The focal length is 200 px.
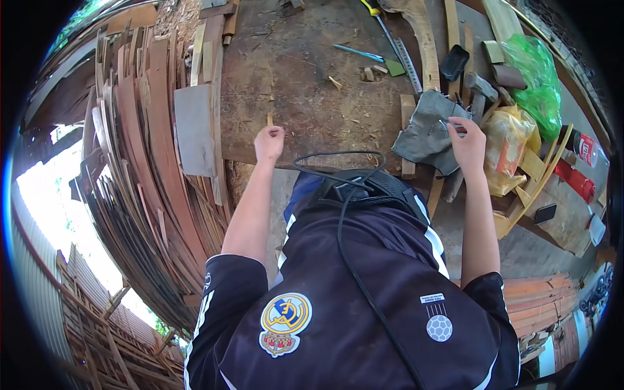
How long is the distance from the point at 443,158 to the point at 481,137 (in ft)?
0.56

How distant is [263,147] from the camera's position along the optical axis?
1.596ft

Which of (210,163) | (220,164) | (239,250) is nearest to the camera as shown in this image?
(239,250)

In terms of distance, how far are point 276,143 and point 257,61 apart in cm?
28.4

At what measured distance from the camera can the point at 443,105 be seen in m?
0.38

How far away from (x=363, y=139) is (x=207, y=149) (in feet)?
1.57

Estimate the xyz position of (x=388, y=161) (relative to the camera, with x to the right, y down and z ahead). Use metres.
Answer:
(0.214, -0.119, 0.552)

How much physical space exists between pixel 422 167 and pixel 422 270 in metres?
0.39

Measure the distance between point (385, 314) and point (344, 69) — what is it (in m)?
0.54

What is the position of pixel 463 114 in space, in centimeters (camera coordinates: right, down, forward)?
(37.9, -22.2, 37.3)

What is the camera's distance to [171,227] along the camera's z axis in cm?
181.8

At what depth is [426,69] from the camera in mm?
350

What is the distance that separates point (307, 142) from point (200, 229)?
1907 mm

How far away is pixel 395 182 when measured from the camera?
391 mm

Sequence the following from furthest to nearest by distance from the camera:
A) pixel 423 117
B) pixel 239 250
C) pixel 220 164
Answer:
pixel 220 164 → pixel 423 117 → pixel 239 250

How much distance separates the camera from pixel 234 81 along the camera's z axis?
1.732 ft

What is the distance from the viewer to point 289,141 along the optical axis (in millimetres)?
598

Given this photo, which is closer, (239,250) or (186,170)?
(239,250)

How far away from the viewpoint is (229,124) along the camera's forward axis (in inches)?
24.22

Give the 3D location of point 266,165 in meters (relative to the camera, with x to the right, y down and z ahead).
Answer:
(-0.118, -0.084, 0.460)

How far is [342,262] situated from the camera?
249 mm

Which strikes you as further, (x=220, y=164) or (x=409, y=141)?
(x=220, y=164)

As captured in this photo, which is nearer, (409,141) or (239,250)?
(239,250)
